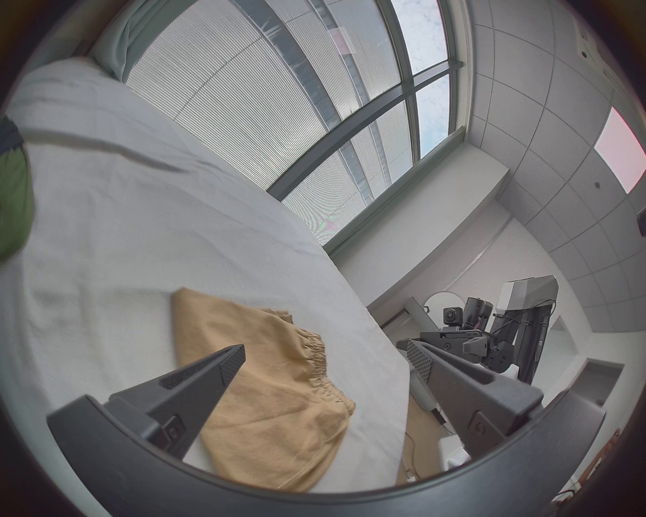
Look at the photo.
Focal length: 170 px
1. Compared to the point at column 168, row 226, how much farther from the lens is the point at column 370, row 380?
About 0.195 m
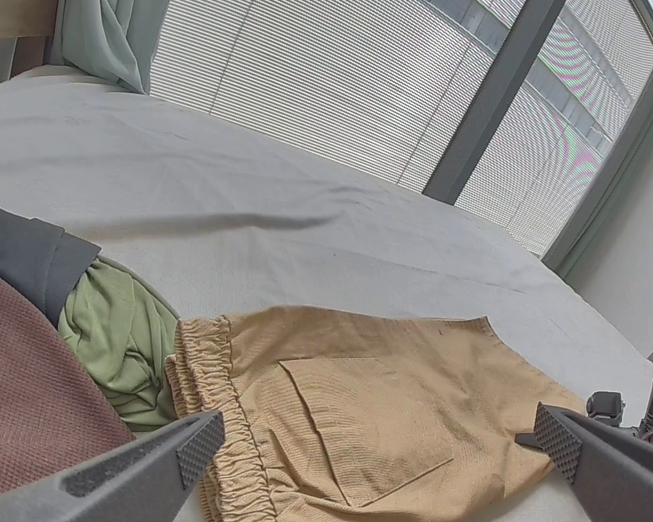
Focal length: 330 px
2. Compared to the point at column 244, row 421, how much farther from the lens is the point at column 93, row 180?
About 0.215 m
